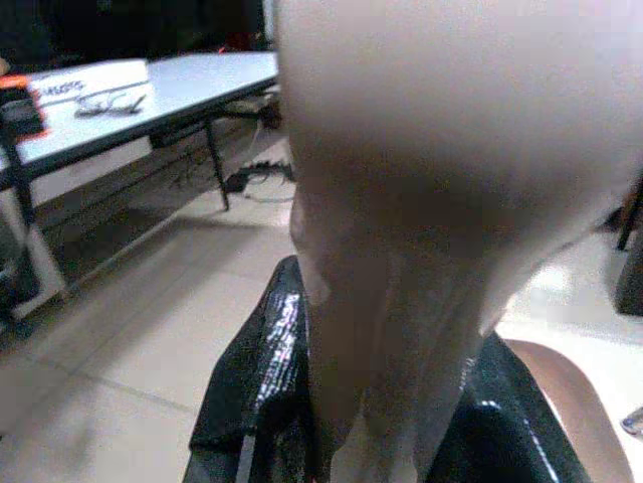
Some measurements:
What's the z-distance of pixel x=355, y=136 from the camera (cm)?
Estimated at 5.5 cm.
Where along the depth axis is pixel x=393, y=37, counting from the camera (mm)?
Somewhere near 52 mm.
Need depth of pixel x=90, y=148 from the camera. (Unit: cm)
Around 61.2 cm.
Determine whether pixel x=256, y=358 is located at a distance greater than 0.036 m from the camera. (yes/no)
Yes
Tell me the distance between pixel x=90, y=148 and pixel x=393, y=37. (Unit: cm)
Best guess: 67.6 cm.
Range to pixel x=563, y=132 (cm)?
5.4 cm, roughly.
